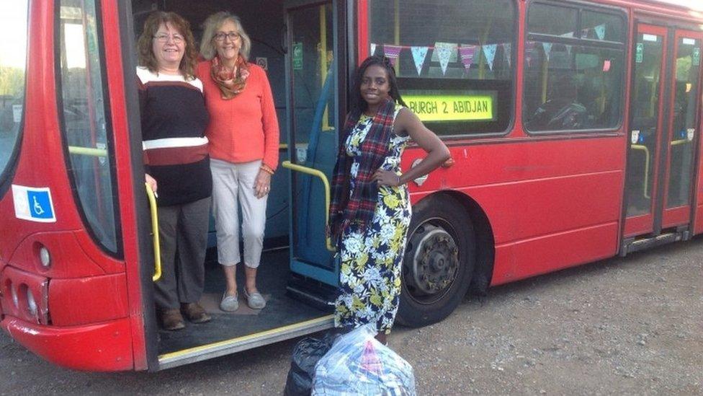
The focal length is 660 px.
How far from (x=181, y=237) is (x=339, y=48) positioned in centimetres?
145

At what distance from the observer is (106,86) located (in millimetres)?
3008

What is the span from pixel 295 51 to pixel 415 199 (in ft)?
4.26

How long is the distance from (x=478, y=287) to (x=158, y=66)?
109 inches

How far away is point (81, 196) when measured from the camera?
3029mm

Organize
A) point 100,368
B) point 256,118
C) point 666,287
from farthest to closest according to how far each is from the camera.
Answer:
point 666,287, point 256,118, point 100,368

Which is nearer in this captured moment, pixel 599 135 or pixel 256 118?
pixel 256 118

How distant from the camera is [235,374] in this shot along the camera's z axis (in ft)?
12.8

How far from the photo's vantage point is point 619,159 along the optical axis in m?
5.66

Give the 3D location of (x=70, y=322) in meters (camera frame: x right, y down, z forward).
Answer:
(-1.29, 0.57, 3.04)

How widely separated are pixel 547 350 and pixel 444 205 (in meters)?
1.16

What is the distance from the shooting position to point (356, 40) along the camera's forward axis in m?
3.88

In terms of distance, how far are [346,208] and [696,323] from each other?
2.93 metres

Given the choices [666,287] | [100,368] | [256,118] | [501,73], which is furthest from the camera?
[666,287]

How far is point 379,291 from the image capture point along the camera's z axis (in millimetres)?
3697

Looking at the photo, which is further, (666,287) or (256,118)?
(666,287)

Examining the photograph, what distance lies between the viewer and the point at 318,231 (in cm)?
441

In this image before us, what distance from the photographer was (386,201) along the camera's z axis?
11.9ft

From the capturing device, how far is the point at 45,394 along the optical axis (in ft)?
11.9

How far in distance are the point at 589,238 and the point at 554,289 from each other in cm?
52

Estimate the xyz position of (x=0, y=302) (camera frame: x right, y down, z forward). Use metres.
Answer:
(-1.79, 0.53, 3.38)

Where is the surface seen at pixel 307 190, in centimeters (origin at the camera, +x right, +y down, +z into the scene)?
(-30, -5, 445)

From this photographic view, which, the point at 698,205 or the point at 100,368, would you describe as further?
the point at 698,205
